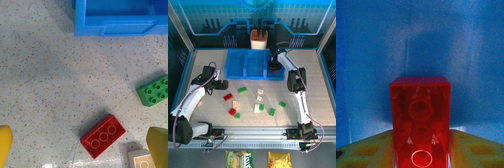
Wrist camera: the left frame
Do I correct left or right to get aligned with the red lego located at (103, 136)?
right
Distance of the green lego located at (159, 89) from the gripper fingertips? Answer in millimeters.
approx. 174 millimeters
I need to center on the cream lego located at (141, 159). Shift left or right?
right
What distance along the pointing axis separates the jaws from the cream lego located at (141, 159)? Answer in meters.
approx. 0.063 meters
